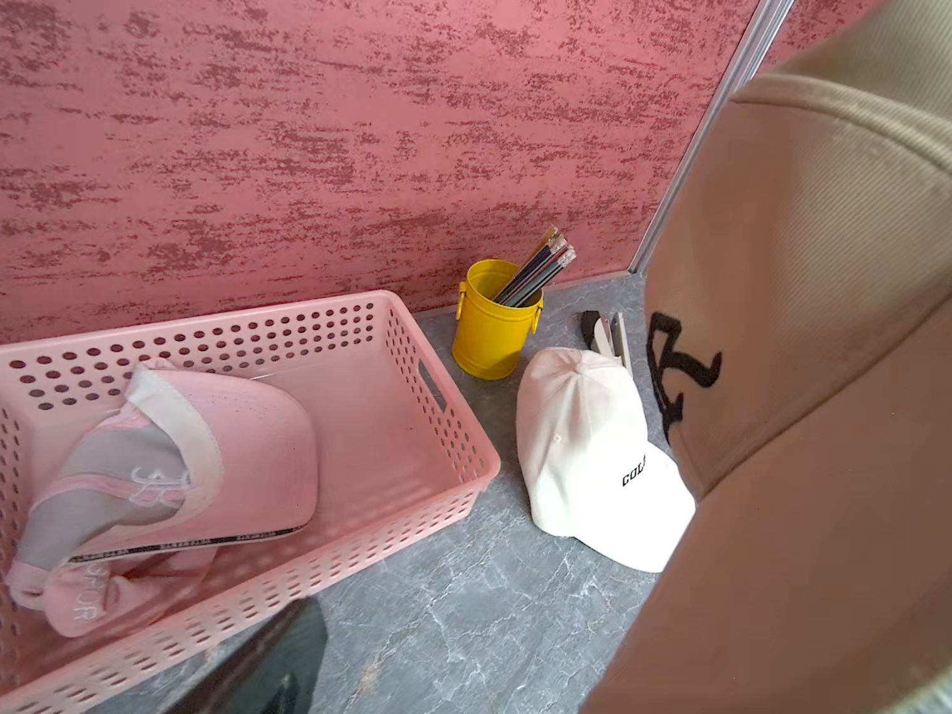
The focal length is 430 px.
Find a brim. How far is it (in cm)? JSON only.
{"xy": [634, 537], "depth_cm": 45.5}
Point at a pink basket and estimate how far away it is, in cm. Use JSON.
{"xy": [344, 353], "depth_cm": 50.8}
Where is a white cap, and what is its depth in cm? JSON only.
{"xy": [609, 495], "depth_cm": 43.8}
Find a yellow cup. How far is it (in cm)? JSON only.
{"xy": [491, 332], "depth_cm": 51.2}
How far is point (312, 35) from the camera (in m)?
0.35
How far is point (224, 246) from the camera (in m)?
0.43
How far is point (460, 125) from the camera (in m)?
0.48
